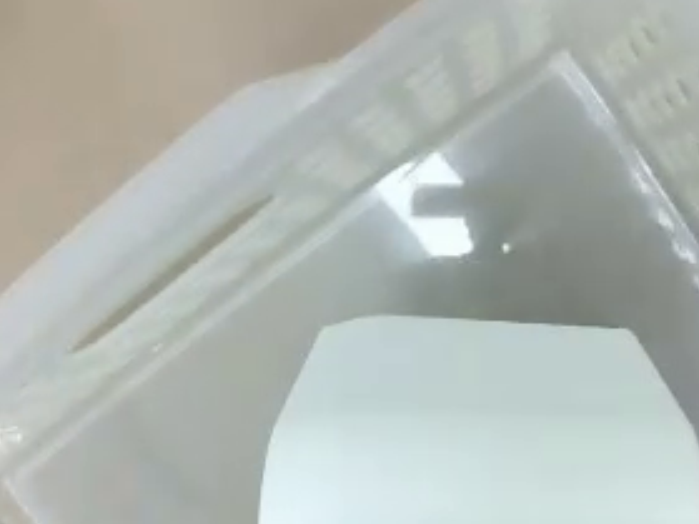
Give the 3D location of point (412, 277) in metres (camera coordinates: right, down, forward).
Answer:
(0.015, 0.004, 0.222)

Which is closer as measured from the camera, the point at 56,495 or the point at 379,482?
the point at 379,482

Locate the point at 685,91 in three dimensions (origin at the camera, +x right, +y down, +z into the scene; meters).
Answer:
(0.064, -0.035, 0.168)

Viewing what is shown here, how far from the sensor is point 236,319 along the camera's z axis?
0.753 ft

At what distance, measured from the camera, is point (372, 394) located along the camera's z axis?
91 mm

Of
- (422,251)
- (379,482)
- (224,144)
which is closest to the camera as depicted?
(379,482)

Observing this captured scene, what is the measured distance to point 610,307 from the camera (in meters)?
0.21

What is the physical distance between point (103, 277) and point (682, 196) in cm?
13.3

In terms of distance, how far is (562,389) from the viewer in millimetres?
94

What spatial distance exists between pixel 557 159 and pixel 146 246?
0.345 ft

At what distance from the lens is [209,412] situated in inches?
9.13

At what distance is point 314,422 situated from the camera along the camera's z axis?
86 mm

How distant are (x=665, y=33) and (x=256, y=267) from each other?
0.11 m

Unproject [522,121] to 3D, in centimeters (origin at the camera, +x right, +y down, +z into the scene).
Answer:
(4.1, -3.4, 21.5)

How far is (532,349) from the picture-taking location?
0.11 meters

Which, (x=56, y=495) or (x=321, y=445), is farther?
(x=56, y=495)

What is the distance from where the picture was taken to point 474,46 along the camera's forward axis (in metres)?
0.17

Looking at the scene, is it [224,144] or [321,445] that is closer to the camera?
[321,445]

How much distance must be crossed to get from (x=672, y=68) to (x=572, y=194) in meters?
0.05

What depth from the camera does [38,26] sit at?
0.762 feet

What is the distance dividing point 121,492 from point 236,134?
0.13 m

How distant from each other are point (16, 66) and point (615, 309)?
16.9 cm

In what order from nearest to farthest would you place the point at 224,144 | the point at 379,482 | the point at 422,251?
the point at 379,482, the point at 224,144, the point at 422,251
